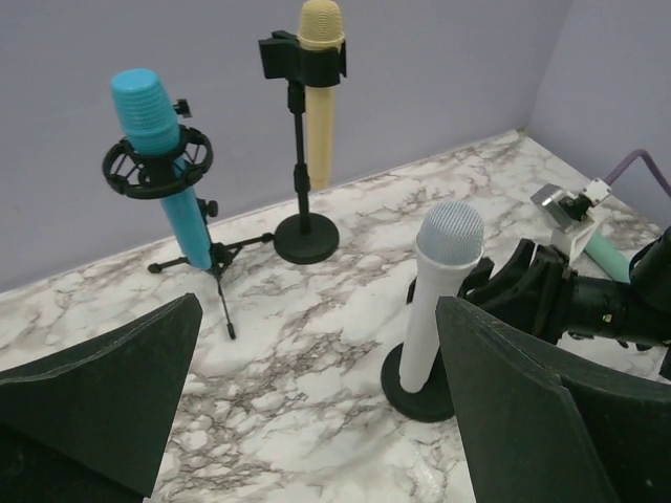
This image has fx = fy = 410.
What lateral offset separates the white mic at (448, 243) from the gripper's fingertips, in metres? 0.084 m right
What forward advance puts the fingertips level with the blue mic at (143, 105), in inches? 8.5 in
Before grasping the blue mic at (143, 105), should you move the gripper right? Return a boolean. false
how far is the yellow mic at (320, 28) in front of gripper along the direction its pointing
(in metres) 0.367 m
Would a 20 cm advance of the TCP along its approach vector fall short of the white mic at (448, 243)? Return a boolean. false
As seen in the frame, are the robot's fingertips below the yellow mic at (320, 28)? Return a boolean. true
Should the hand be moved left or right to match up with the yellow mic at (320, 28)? left
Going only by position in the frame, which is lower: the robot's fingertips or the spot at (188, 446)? the spot at (188, 446)
